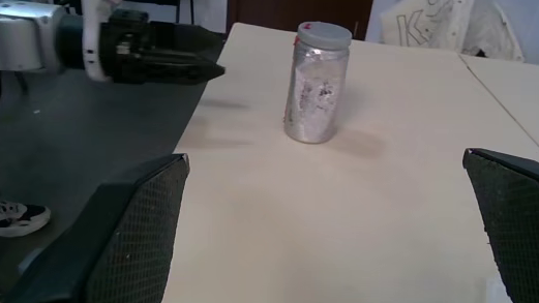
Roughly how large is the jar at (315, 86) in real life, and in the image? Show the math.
Actual size: about 11.6 cm
Edge pixels: (307, 143), (325, 22)
Size in the image = sqrt((325 - 307)^2 + (143 - 22)^2) = 122 px
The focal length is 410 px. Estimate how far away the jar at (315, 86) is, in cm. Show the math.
Depth = focal length * actual size / size in the image = 410 * 11.6 / 122 = 39.0 cm
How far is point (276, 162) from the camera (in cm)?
37.1
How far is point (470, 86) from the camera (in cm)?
60.5
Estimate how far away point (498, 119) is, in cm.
51.6
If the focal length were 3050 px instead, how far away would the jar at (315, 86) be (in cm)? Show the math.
Depth = focal length * actual size / size in the image = 3050 * 11.6 / 122 = 290.0 cm
